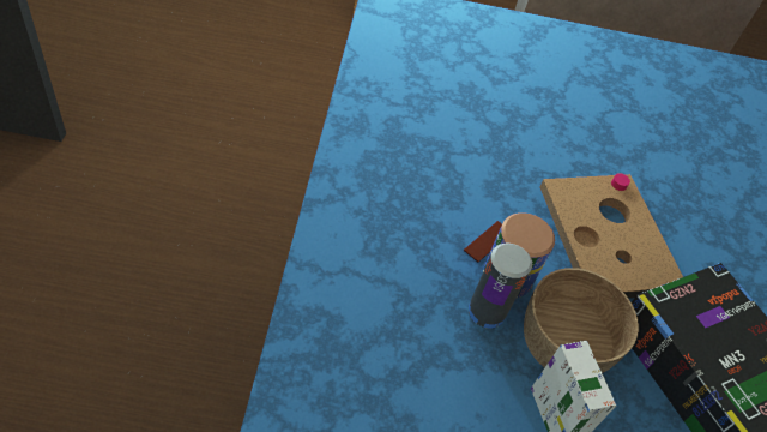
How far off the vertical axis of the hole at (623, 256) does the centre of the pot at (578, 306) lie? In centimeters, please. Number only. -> 17
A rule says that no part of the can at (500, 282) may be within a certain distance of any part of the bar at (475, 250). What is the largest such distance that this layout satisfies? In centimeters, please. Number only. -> 6
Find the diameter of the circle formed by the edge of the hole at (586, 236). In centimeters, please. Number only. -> 4
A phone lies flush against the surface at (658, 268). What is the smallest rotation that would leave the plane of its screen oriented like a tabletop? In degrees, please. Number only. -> 0
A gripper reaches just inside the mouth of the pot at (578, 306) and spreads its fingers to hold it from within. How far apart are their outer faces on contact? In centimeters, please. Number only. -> 14
